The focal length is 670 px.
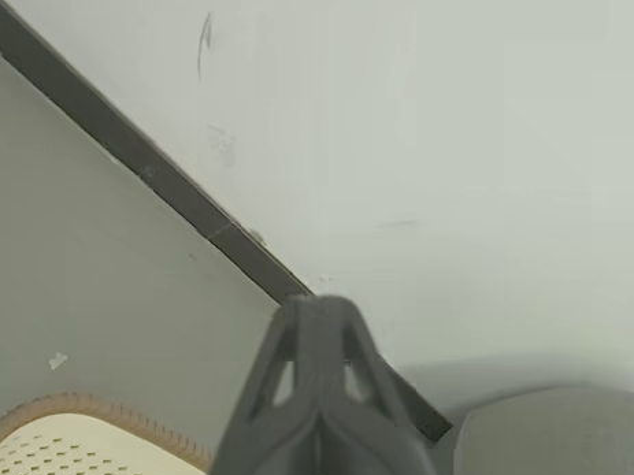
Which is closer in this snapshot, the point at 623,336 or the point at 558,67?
the point at 558,67

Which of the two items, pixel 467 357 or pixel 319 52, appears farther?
pixel 467 357

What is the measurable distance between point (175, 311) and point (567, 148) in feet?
1.322

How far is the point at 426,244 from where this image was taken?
699 mm

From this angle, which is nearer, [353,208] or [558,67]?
[558,67]

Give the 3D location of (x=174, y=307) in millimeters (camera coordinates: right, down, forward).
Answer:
(-142, 71, 676)

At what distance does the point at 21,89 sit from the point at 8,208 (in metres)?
0.137

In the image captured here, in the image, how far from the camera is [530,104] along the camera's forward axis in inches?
22.34

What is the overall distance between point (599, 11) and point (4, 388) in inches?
21.17

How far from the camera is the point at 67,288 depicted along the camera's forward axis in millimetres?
591

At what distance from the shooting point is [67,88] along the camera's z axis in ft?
2.171

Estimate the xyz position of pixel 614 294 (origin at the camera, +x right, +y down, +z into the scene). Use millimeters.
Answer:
(307, 60, 684)

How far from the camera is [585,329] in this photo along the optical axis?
0.725 metres

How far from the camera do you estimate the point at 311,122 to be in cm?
63.0

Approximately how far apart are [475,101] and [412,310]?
0.917 ft

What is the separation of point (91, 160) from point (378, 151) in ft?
0.946

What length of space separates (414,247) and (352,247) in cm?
6.7

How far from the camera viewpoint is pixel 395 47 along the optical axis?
56.2 centimetres

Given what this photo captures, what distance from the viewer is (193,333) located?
0.677m

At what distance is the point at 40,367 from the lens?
54.0 cm

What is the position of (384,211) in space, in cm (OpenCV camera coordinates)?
(6.9, -2.6, 68.4)
